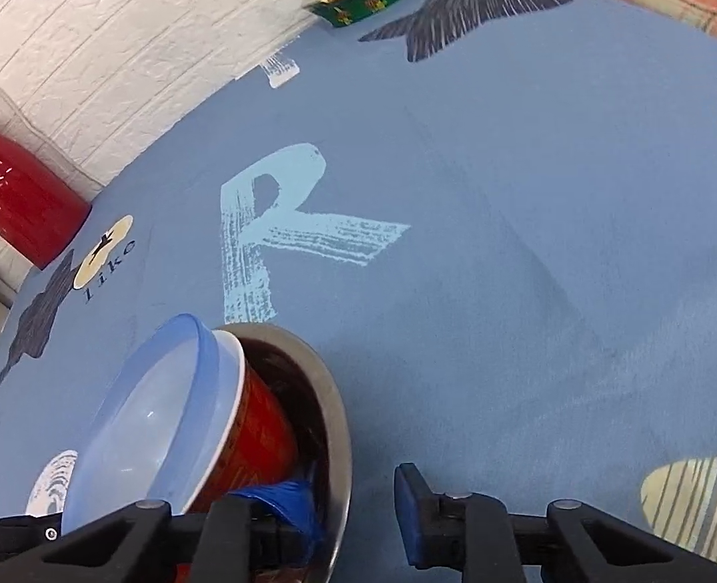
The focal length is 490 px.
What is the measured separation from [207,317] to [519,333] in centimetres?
19.7

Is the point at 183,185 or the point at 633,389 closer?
the point at 633,389

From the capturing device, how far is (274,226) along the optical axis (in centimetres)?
32.7

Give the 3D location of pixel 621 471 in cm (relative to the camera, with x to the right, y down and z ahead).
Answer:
(8.1, 5.3, 13.1)

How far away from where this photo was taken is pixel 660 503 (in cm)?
11.8

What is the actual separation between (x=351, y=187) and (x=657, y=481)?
0.239 m

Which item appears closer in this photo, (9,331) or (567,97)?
(567,97)

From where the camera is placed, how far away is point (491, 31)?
1.181ft

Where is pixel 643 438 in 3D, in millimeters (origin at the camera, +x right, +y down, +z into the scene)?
(90, 44, 133)

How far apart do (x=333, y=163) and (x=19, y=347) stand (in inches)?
19.28

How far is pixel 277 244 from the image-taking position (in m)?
0.312

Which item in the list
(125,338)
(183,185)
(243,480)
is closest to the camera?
(243,480)

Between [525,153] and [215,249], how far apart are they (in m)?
0.226

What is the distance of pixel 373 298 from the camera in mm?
234

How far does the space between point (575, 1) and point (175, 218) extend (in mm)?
405

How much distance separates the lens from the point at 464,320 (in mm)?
199

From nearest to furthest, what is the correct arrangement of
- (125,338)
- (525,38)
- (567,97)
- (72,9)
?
(567,97)
(525,38)
(125,338)
(72,9)

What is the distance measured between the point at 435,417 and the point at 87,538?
0.436 feet

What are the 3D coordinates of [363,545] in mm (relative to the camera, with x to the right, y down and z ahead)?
(2, 89, 159)

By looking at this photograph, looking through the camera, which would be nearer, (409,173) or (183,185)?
(409,173)

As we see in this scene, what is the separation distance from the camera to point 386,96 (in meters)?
0.369

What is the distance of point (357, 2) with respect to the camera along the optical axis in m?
0.544

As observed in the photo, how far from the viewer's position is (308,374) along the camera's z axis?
0.465ft
